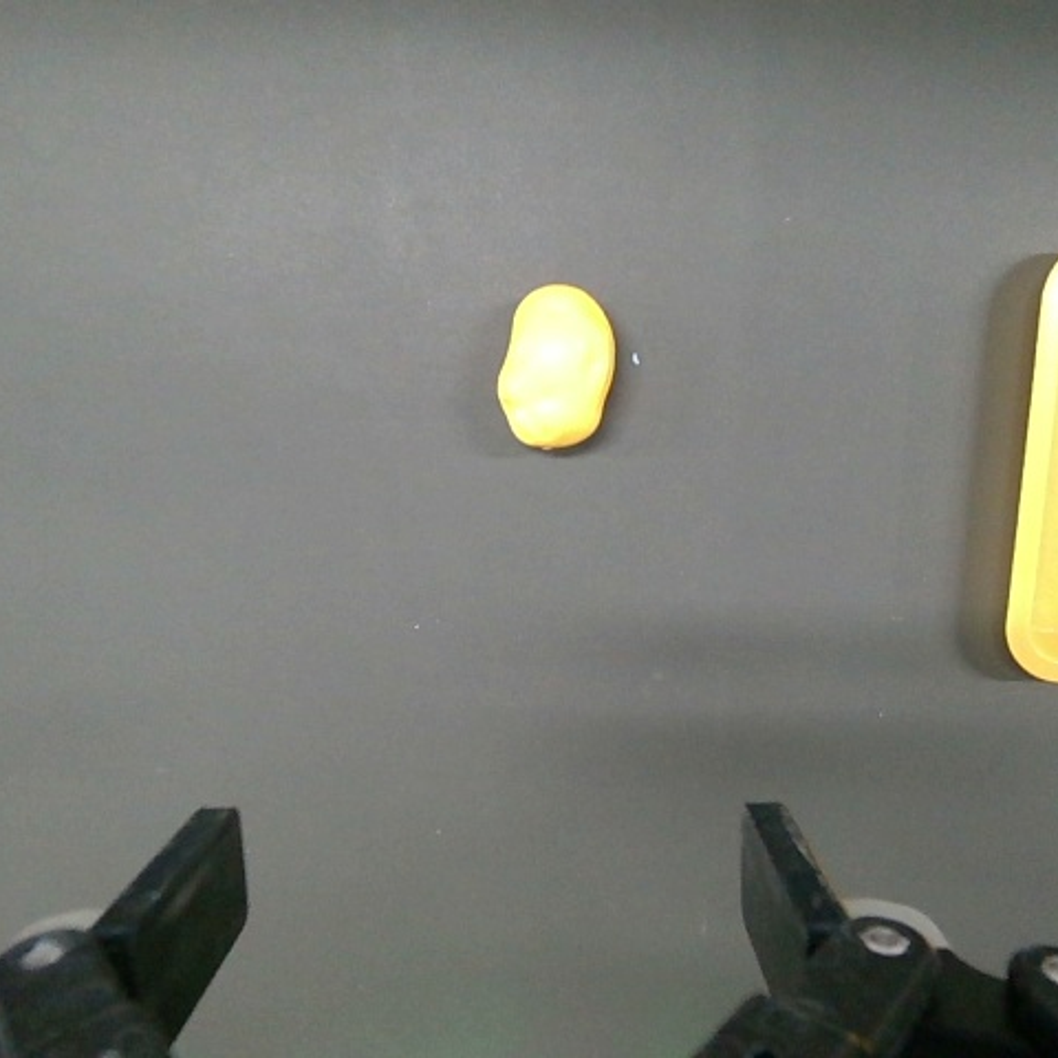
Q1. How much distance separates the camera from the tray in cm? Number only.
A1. 49.6

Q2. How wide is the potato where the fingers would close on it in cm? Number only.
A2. 6.5

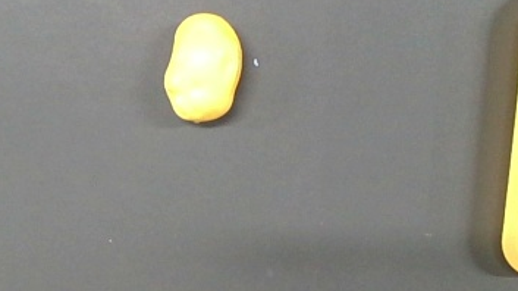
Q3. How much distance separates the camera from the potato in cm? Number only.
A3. 48.4

